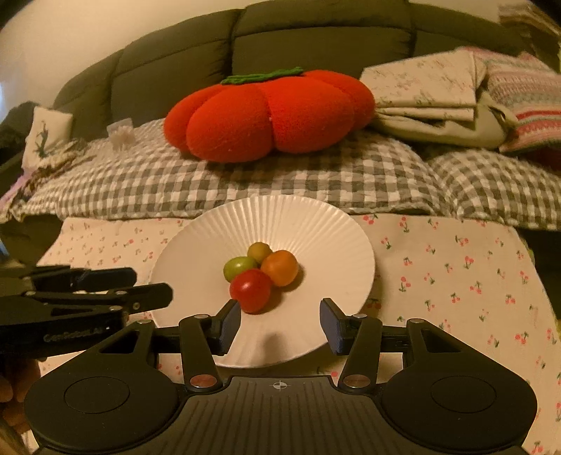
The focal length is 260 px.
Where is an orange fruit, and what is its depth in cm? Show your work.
Position in the image: (281, 267)
Opposite edges: (269, 254), (293, 280)
Apparent span = sqrt((293 - 269)**2 + (280 - 254)**2) = 35 px
Physical span ~ 3.3 cm
Depth = focal length * physical span / apparent span = 260 * 3.3 / 35 = 24.5 cm
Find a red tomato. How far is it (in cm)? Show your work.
Position in the image: (250, 288)
Opposite edges: (237, 275), (265, 303)
Apparent span = sqrt((265 - 237)**2 + (303 - 275)**2) = 40 px
Physical span ~ 3.6 cm
Depth = focal length * physical span / apparent span = 260 * 3.6 / 40 = 23.4 cm
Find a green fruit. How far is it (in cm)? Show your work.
Position in the image: (236, 266)
Opposite edges: (223, 274), (254, 258)
Apparent span = sqrt((254 - 223)**2 + (274 - 258)**2) = 35 px
Physical span ~ 3.5 cm
Depth = focal length * physical span / apparent span = 260 * 3.5 / 35 = 26.0 cm
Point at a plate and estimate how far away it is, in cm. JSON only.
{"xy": [332, 248], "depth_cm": 26.1}
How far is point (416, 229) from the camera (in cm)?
28.1
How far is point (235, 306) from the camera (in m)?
0.123
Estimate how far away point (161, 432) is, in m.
0.038
